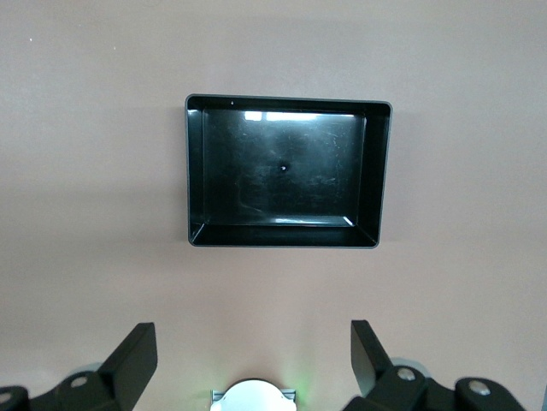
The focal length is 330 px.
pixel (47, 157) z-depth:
60.5cm
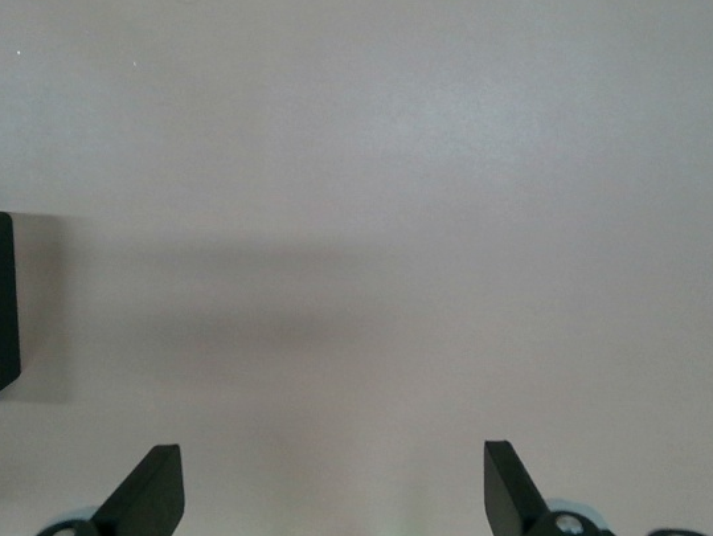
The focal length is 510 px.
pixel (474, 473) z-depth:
69.1cm
